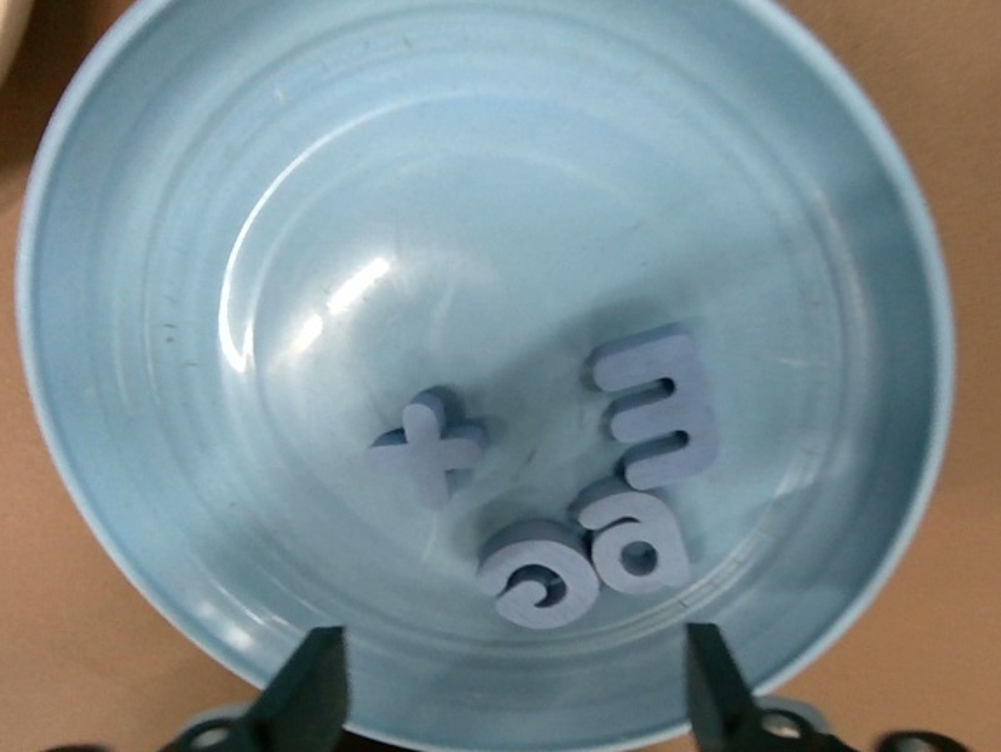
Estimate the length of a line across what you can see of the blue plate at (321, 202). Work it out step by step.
Actual span ~ 19.3 cm
Edge pixels: (28, 369), (951, 369)
Span in the image = 951 - 28 = 923 px
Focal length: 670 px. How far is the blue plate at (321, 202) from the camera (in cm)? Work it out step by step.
Depth = focal length * actual span / span in the image = 670 * 19.3 / 923 = 14.0 cm
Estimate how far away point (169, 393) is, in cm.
16.6
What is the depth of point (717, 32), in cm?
11.9
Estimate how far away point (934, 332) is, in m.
0.129
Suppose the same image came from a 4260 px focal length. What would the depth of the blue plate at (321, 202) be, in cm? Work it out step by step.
Depth = focal length * actual span / span in the image = 4260 * 19.3 / 923 = 89.1 cm
